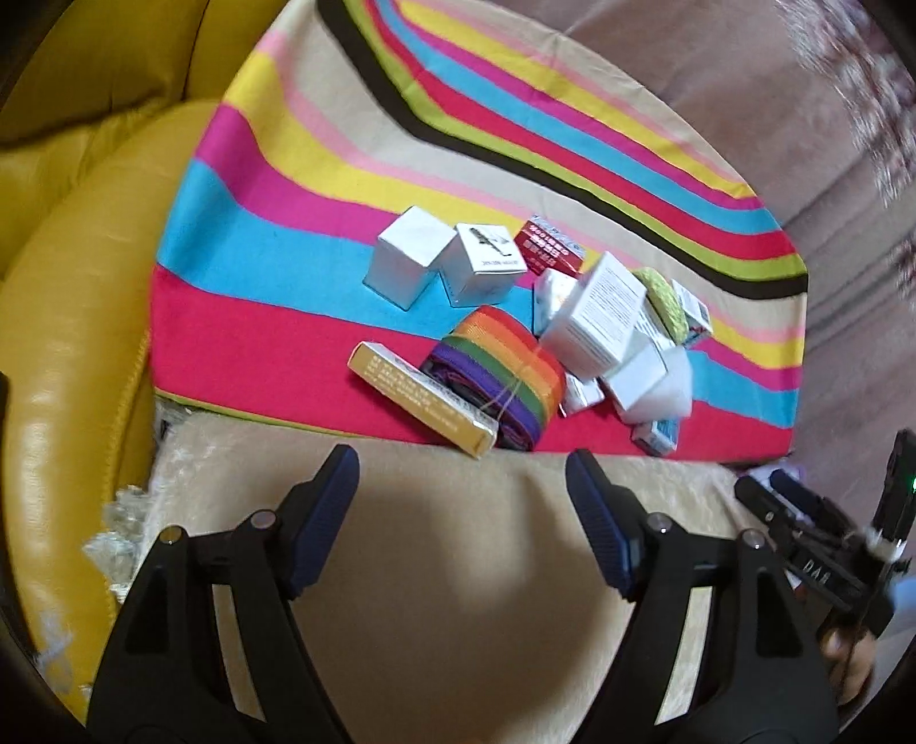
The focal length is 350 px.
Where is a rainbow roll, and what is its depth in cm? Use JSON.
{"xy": [497, 367], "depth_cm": 17.5}
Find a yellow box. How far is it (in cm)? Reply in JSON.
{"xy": [421, 397], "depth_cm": 15.8}
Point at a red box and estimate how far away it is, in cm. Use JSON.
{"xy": [548, 244], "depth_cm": 24.9}
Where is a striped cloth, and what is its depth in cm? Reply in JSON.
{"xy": [275, 240], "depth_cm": 19.4}
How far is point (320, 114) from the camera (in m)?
0.218
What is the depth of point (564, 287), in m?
0.233
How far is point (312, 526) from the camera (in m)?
0.075
